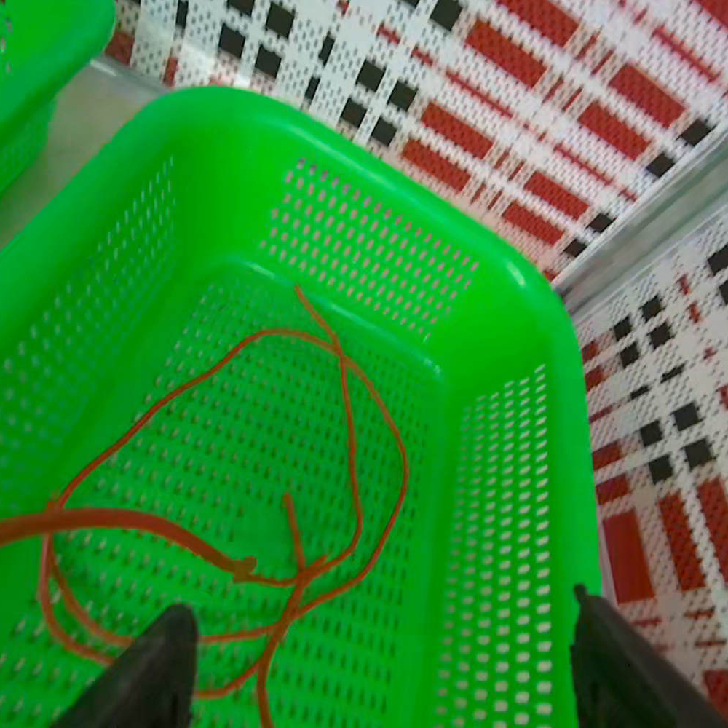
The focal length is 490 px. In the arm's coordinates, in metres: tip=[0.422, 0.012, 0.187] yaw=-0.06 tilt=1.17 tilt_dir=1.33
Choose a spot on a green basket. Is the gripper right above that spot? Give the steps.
Green basket: pixel (226, 204)
Going straight down, the gripper lands at: (229, 718)
Error right in the image ≈ -0.060 m
Error up in the image ≈ 0.237 m
Image right, in the arm's axes = (cos(yaw), sin(yaw)) = (cos(-0.06), sin(-0.06)) = (0.998, -0.060)
Image up, in the arm's axes = (-sin(yaw), cos(yaw)) = (0.060, 0.998)
Move = error right · image right + error up · image up = -0.060 · (0.998, -0.060) + 0.237 · (0.060, 0.998) = (-0.046, 0.240) m
Goal = tip + move = (0.422, 0.012) + (-0.046, 0.240) = (0.376, 0.252) m
Length of the move = √((-0.046)² + 0.240²) = 0.244 m
Lined up (within 0.02 m)? 0.244 ≥ 0.02, so no
